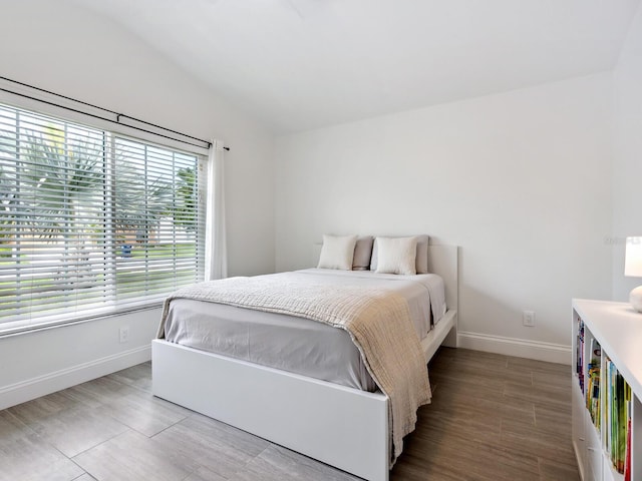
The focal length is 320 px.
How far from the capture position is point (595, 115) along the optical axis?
8.24 ft

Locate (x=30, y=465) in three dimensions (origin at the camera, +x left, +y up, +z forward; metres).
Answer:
(1.30, -1.01, 1.45)

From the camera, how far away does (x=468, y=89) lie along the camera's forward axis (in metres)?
2.83

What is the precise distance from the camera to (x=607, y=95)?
247 cm

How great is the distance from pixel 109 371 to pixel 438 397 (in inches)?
93.2

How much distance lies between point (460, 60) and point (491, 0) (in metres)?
0.54

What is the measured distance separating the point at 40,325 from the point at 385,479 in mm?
2268

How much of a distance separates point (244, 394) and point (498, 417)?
4.60 ft

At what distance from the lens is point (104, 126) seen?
244cm

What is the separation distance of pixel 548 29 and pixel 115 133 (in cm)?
317

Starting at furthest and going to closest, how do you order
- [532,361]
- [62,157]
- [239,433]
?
[532,361] → [62,157] → [239,433]

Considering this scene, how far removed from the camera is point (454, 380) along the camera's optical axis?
229cm

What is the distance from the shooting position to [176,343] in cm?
199

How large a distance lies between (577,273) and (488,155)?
3.91ft

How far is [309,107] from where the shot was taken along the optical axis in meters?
3.44

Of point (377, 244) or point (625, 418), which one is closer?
point (625, 418)

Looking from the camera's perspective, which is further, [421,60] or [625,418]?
[421,60]

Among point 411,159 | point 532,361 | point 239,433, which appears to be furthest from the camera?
point 411,159

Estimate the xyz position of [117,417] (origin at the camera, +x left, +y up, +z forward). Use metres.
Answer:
(1.14, -1.00, 1.83)

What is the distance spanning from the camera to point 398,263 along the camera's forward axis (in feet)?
9.51

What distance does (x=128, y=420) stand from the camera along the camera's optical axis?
1793mm

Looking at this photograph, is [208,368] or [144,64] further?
[144,64]

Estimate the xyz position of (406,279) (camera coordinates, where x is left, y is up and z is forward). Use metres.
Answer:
(-0.69, -0.31, 2.61)
